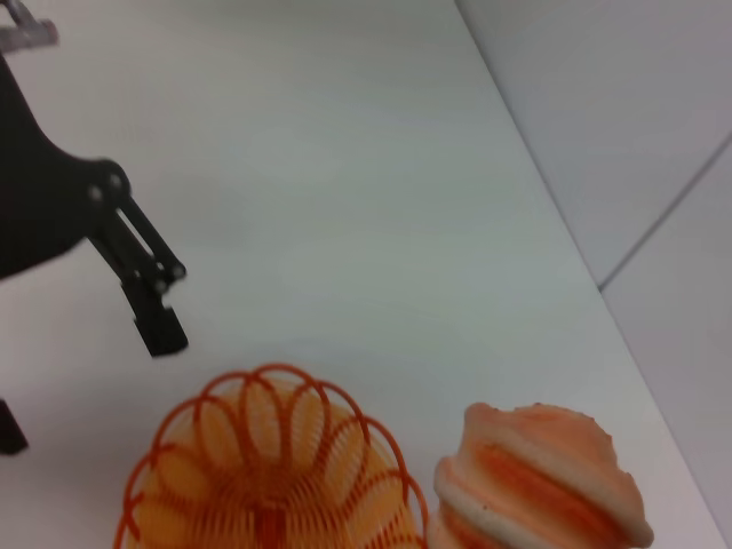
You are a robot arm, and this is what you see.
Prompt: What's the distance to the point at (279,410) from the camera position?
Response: Estimated at 0.352 m.

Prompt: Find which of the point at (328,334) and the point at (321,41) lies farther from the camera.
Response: The point at (321,41) is the farther one.

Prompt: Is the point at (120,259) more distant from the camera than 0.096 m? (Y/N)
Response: Y

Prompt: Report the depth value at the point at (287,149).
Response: 0.512 m or so.

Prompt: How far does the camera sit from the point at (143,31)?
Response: About 0.551 m from the camera.

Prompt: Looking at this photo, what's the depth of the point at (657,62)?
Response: The depth is 0.440 m.

